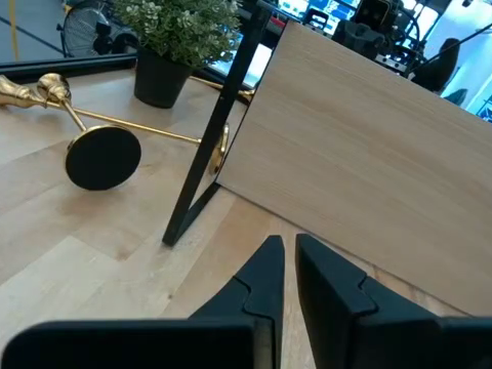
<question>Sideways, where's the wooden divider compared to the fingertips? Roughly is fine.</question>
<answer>123 mm right.</answer>
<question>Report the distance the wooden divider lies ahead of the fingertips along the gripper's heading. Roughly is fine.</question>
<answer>248 mm.</answer>
